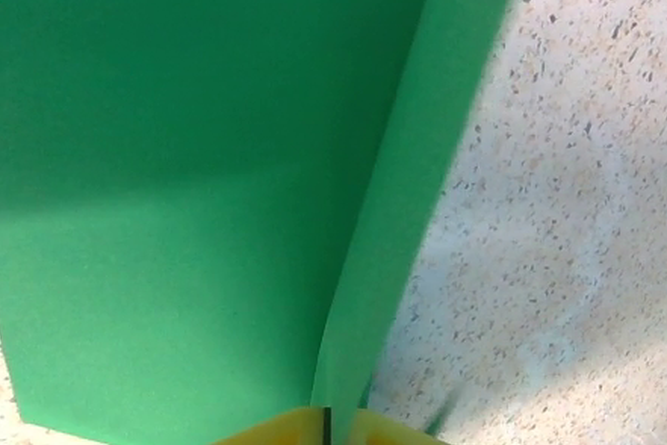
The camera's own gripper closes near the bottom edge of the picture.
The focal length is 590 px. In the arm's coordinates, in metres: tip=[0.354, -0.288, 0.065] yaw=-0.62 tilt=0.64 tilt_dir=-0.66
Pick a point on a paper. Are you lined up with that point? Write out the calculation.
Paper: at (204, 93)
Spot straight below the gripper: (196, 288)
Gap right in the picture ≈ 0.006 m
Gap up in the picture ≈ 0.043 m
Picture right, in the arm's axes = (cos(yaw), sin(yaw)) = (cos(-0.62), sin(-0.62)) = (0.814, -0.581)
Picture up, in the arm's axes = (-sin(yaw), cos(yaw)) = (0.581, 0.814)
Move = gap right · picture right + gap up · picture up = 0.006 · (0.814, -0.581) + 0.043 · (0.581, 0.814) = (0.030, 0.032) m
New position = tip + move = (0.354, -0.288) + (0.030, 0.032) = (0.384, -0.256) m
Length of the move = √(0.030² + 0.032²) = 0.044 m
Lined up (within 0.02 m)? 0.044 ≥ 0.02, so no
